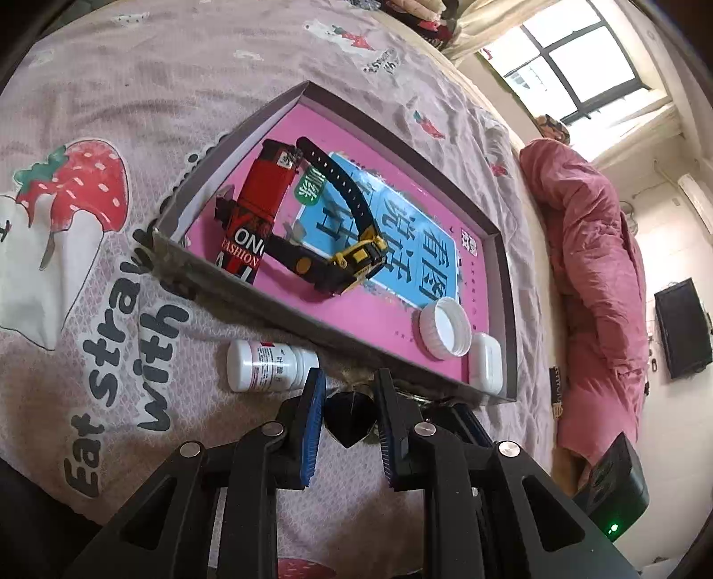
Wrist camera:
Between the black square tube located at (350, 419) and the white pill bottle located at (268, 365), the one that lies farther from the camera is the white pill bottle.
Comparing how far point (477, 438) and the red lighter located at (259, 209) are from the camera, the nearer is the red lighter located at (259, 209).
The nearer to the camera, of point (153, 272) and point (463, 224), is point (153, 272).
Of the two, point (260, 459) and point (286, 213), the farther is point (286, 213).
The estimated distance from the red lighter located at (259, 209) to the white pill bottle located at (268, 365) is three inches.
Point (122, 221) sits four inches from the camera.
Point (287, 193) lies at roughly seven inches from the camera.
